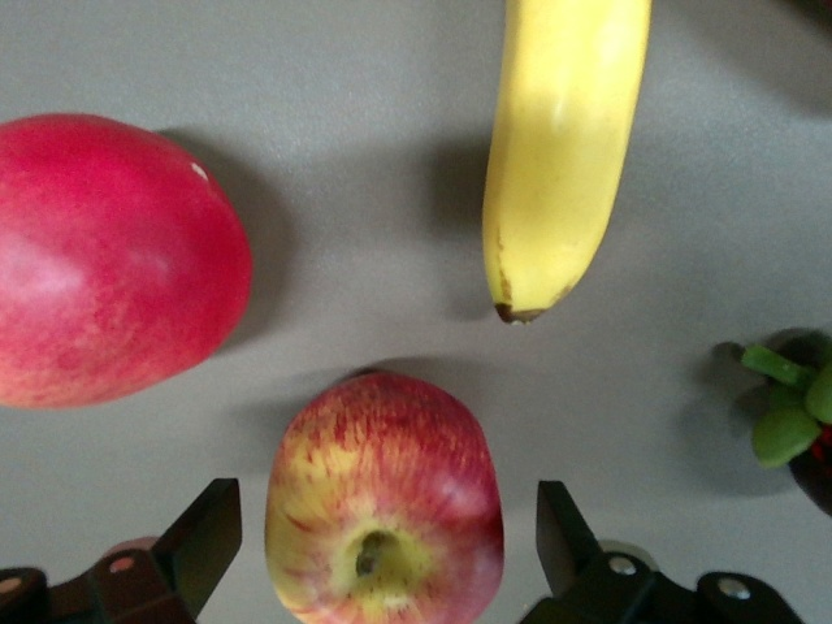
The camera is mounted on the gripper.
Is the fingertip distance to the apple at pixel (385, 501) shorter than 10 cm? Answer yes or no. Yes
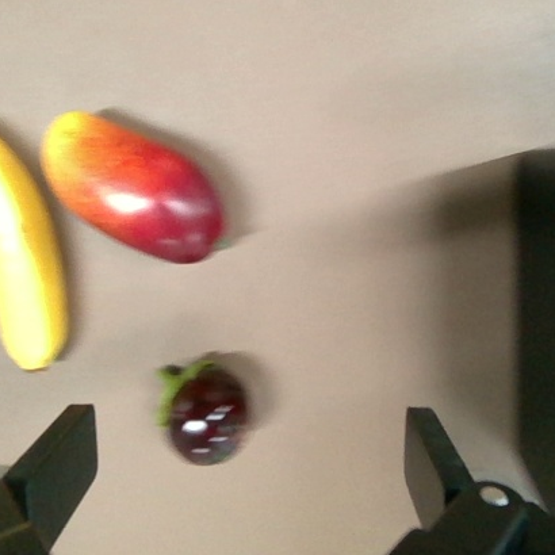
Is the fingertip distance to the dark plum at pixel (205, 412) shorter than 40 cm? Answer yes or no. Yes
